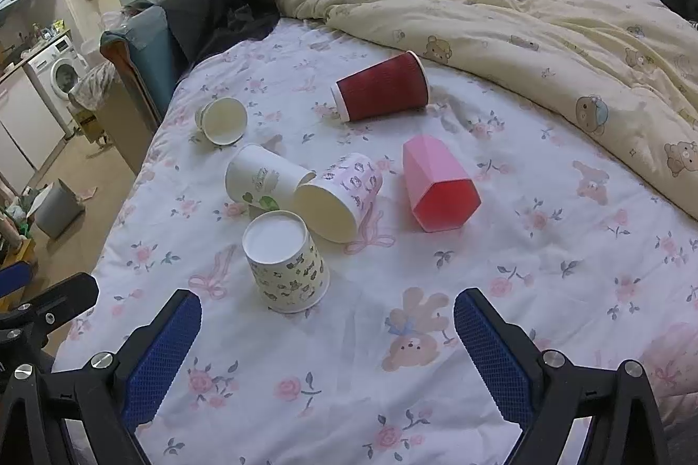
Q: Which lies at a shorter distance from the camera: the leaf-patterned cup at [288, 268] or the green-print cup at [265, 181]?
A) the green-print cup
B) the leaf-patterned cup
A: B)
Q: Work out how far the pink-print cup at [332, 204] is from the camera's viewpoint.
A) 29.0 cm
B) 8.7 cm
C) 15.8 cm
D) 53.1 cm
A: A)
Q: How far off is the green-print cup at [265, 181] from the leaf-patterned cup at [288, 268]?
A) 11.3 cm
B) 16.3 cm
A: A)
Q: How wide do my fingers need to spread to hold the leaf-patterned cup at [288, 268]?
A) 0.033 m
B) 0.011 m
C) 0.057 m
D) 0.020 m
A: C)
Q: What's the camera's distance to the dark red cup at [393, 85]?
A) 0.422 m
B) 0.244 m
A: A)
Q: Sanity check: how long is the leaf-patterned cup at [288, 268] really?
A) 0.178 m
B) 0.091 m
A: B)
